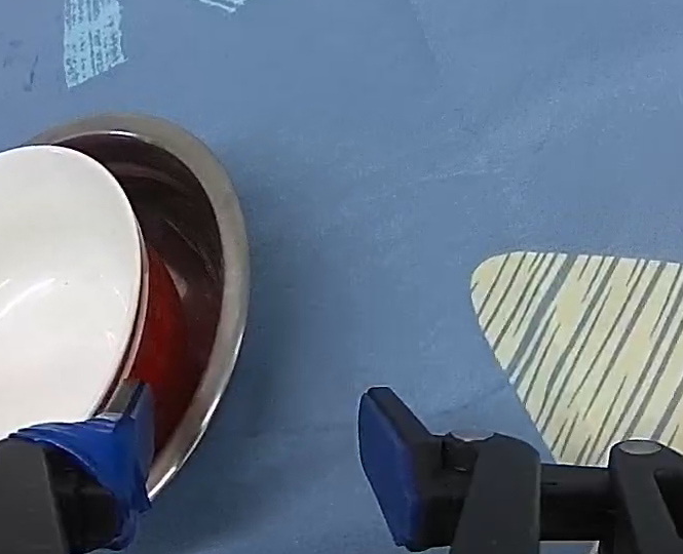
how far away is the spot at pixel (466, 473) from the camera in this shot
Around 10.0 centimetres.
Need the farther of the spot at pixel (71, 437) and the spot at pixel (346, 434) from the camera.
The spot at pixel (346, 434).
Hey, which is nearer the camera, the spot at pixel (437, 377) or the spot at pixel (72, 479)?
The spot at pixel (72, 479).
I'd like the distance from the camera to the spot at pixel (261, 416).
Around 22.4 centimetres.
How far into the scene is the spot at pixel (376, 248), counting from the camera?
Around 23.5 centimetres.
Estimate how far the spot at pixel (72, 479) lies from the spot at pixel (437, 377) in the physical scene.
Around 13.1 centimetres.
